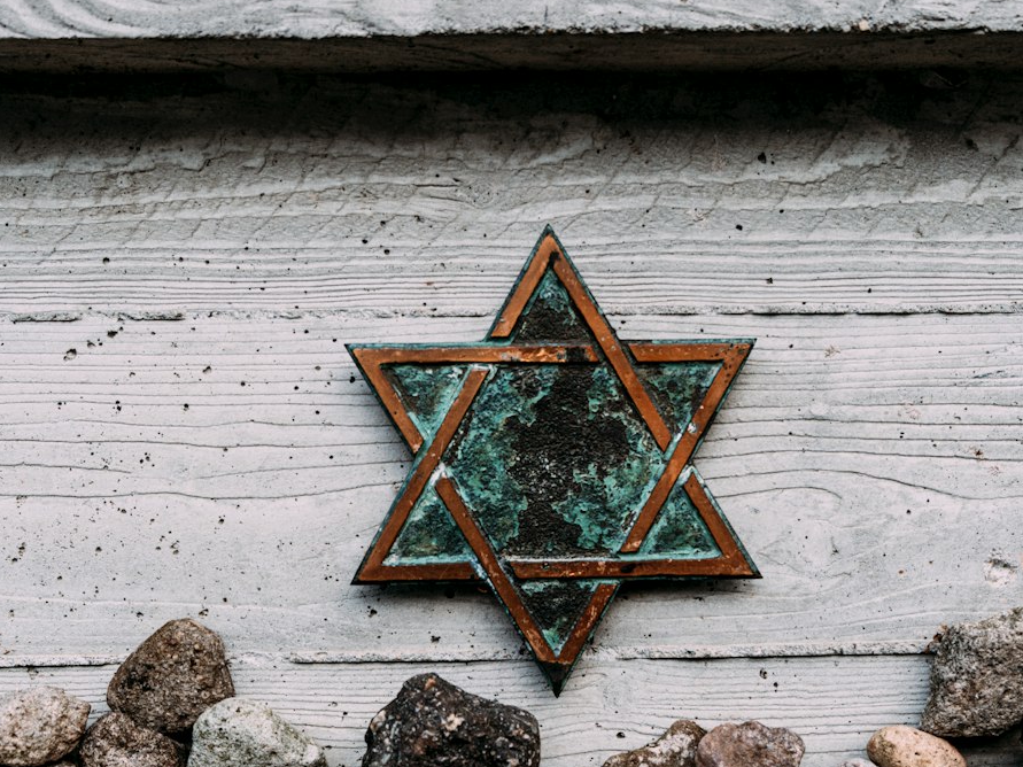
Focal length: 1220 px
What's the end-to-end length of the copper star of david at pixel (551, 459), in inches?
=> 7.2 inches
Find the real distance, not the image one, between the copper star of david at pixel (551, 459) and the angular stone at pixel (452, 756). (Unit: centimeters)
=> 12.1 centimeters
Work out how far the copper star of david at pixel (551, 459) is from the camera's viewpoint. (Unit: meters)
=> 0.484 meters
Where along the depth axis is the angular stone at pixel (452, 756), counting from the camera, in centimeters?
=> 45.8 centimeters
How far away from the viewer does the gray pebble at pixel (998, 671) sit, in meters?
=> 0.473 meters
